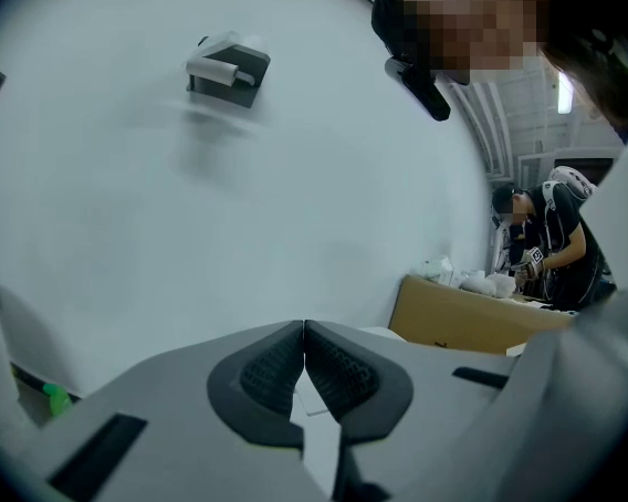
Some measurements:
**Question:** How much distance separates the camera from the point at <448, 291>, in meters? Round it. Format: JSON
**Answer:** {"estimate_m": 0.53}

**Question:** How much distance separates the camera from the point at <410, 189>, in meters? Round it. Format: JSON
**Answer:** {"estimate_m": 0.65}

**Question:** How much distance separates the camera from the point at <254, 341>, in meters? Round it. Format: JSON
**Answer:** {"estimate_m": 0.08}

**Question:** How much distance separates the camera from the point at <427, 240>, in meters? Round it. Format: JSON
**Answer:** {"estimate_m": 0.78}

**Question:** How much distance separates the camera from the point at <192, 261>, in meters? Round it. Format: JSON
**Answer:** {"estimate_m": 0.32}

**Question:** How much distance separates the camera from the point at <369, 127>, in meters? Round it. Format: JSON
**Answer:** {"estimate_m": 0.50}

